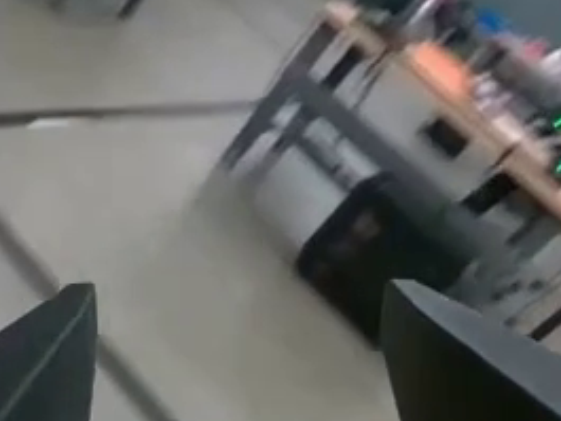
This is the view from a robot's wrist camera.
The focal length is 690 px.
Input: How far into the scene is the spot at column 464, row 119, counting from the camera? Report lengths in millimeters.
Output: 2598 millimeters.
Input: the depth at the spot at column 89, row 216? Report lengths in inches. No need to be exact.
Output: 86 inches.
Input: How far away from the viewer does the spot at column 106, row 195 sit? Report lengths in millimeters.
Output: 2333 millimeters.
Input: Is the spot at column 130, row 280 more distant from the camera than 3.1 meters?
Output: Nope.
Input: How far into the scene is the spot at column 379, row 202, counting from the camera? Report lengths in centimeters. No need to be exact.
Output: 258 centimeters.
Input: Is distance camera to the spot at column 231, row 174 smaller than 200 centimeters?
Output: Nope.
